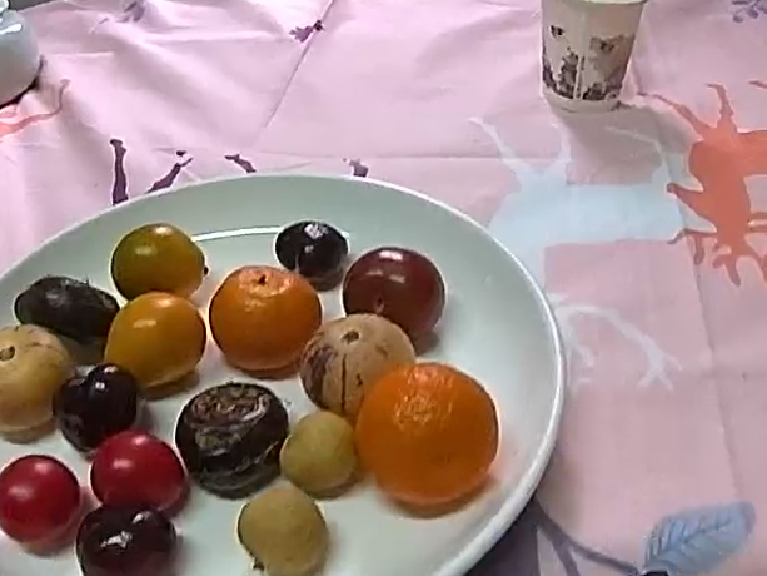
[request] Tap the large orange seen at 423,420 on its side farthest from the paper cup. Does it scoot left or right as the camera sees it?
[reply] Right.
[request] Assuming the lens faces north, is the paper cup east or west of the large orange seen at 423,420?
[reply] East.
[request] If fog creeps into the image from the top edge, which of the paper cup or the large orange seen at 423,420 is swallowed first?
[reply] The paper cup.
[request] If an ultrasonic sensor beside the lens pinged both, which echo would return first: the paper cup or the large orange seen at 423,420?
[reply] The large orange.
